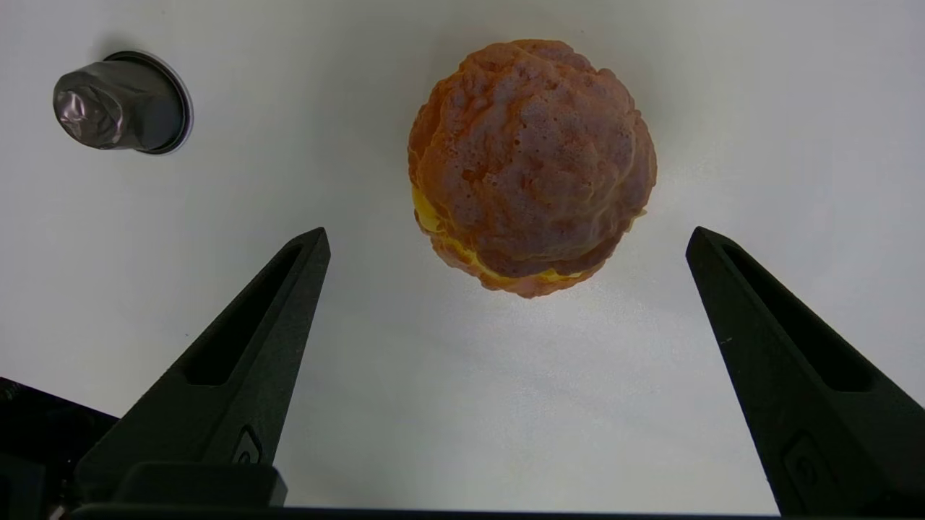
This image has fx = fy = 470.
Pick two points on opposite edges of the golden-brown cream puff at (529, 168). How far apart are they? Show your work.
Physical size: about 6.6 cm
Endpoints: (423, 104), (629, 228)
Size in the image = sqrt((629 - 423)^2 + (228 - 104)^2) = 240 px
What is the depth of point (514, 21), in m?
0.152
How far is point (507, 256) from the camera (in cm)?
12.4
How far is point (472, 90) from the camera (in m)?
0.118
